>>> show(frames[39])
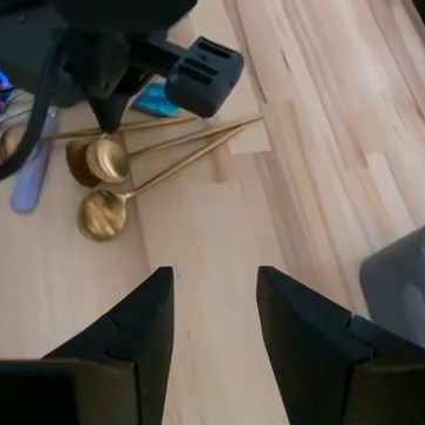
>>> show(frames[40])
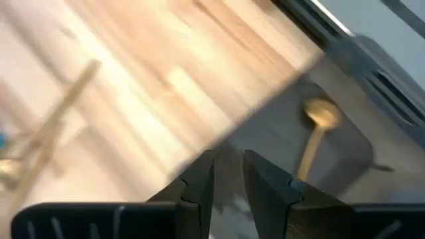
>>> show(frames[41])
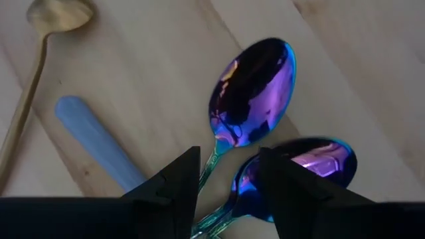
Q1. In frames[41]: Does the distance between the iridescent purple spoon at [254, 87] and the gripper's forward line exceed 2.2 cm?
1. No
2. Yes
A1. 2.

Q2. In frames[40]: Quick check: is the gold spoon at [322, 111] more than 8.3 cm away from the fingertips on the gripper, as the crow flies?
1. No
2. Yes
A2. 2.

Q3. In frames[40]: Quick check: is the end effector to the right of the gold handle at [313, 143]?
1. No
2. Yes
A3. 1.

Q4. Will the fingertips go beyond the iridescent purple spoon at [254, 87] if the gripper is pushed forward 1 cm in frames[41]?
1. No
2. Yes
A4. 1.

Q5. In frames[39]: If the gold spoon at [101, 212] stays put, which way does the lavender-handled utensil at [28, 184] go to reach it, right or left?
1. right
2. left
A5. 1.

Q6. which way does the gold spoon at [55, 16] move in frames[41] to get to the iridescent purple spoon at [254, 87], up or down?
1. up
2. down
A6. 2.

